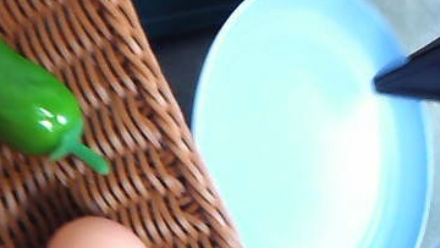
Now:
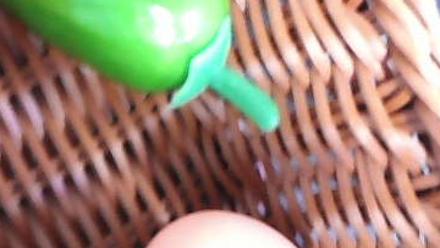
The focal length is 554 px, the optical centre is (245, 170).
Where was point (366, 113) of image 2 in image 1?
[153, 167]
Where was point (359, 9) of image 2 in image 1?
[148, 116]
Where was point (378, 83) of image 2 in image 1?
[158, 152]
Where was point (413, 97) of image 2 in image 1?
[175, 157]
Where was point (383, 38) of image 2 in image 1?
[159, 130]
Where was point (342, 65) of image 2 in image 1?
[141, 144]
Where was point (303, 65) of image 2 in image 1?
[121, 144]
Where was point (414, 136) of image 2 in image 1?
[177, 178]
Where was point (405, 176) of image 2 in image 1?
[174, 199]
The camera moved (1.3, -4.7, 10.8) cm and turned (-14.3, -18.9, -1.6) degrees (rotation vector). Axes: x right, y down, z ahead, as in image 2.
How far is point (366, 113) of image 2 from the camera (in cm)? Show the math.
Same point in image 1: (153, 167)
Lens distortion: small
Without the rotation = (153, 167) rotated by (14.3, 18.9, 1.6) degrees = (341, 24)
Parallax in y = 24 - 113 = -89 px
Pixels from centre = 24 - 170 = -146 px
Depth = (focal length * move down - pixels from centre * move ahead) / parallax = (554 * (-4.7) - (-146) * 10.8) / (-89) = (-2603.8 - (-1576.8)) / (-89) = -1027 / (-89) = 11.5 cm
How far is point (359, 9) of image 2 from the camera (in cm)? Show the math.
Same point in image 1: (148, 116)
Lens distortion: small
Without the rotation = (148, 116) rotated by (14.3, 18.9, 1.6) degrees = (337, -31)
Parallax in y = -31 - 9 = -40 px
Pixels from centre = -31 - 170 = -201 px
Depth = (focal length * move down - pixels from centre * move ahead) / parallax = (554 * (-4.7) - (-201) * 10.8) / (-40) = (-2603.8 - (-2170.8)) / (-40) = -433 / (-40) = 10.8 cm
